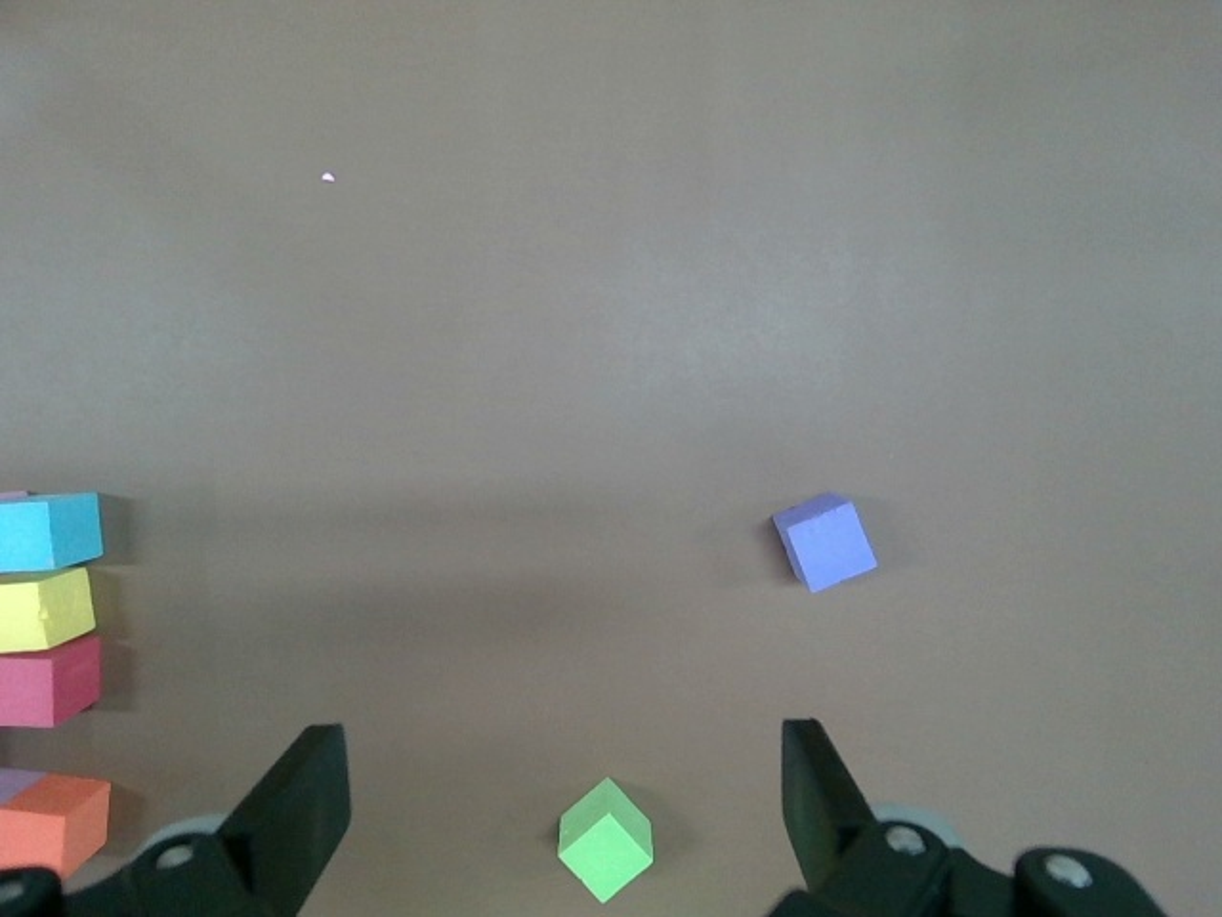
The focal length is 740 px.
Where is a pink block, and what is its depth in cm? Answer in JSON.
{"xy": [48, 686], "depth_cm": 61.9}
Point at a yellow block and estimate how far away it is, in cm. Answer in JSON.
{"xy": [44, 606], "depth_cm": 61.5}
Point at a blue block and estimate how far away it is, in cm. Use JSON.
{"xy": [821, 530], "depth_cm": 60.1}
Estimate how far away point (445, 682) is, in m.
0.680
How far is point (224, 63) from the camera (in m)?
0.630
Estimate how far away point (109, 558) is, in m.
0.674
